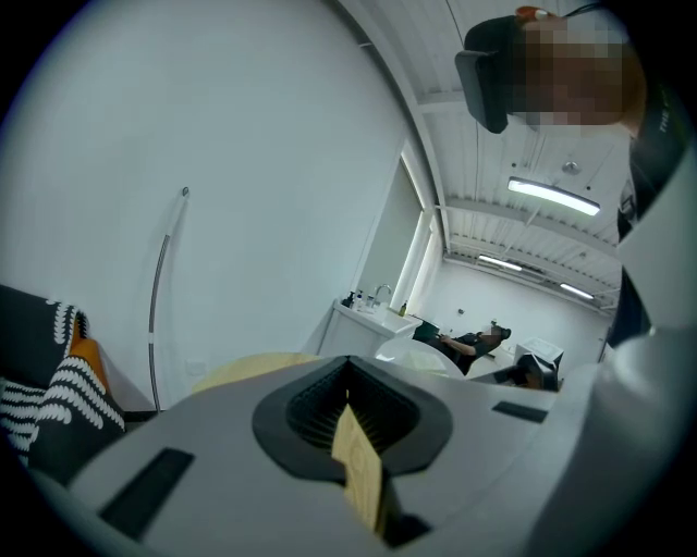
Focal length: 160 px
Now determine: pixel (371, 212) or pixel (344, 137), which is farther from the camera? Answer: Pixel (371, 212)
Estimate how far from the lens pixel (438, 233) is. Answer: Approx. 321 cm
Where along the depth axis is pixel (351, 277), counting from the camera? Answer: Approx. 120 cm
